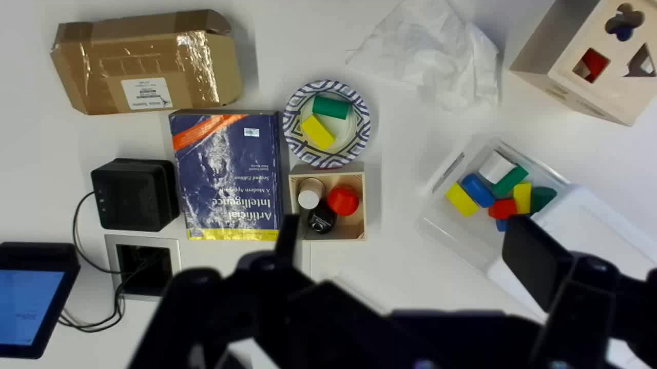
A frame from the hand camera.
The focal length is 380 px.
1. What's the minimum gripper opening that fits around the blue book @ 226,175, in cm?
19.6 cm
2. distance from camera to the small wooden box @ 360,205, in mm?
717 mm
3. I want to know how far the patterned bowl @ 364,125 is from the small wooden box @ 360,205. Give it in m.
0.157 m
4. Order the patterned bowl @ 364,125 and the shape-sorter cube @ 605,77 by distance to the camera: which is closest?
the shape-sorter cube
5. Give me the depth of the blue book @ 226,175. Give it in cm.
68.3 cm
